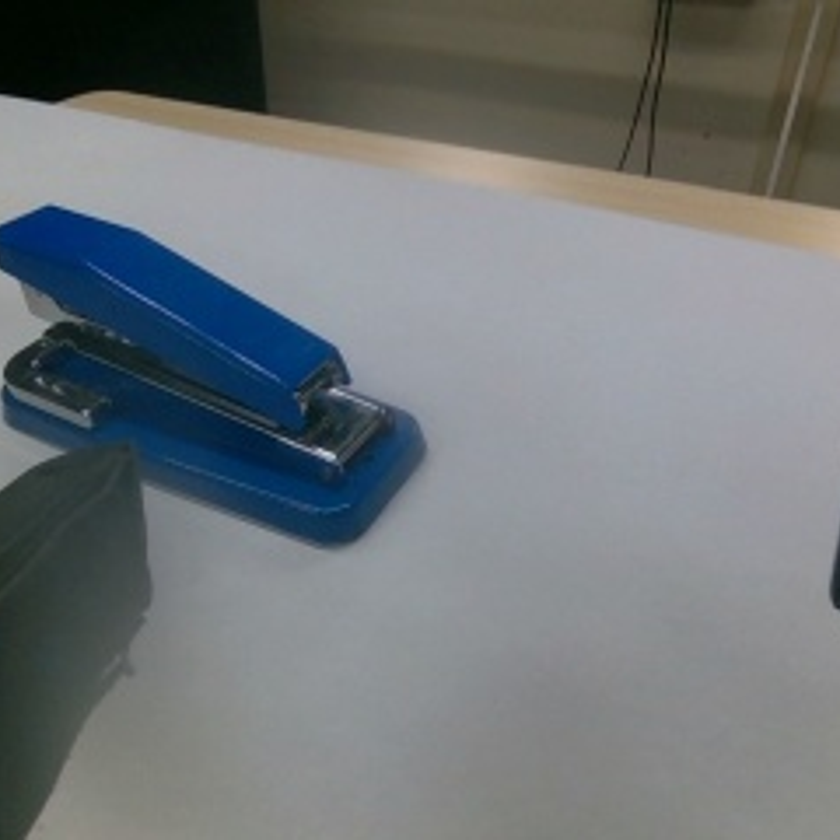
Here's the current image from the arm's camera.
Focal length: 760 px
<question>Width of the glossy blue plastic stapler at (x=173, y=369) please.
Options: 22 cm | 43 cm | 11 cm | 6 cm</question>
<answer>6 cm</answer>
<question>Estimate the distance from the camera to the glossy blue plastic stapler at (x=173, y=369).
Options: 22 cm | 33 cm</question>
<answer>22 cm</answer>
